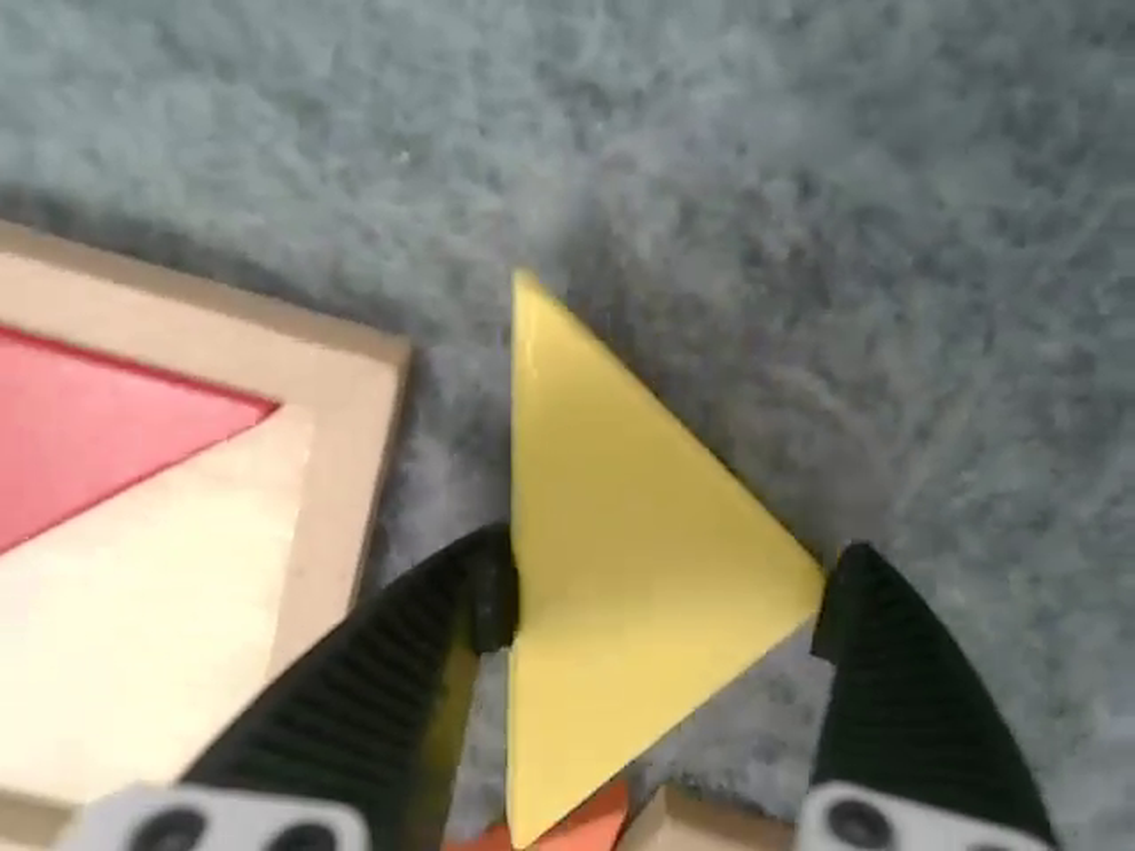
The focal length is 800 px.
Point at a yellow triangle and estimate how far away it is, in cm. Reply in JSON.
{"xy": [660, 577], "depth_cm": 11.0}
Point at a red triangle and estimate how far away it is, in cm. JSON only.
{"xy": [93, 424], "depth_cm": 10.2}
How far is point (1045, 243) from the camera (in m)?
0.101
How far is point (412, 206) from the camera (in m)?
0.100
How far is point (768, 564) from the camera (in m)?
0.110
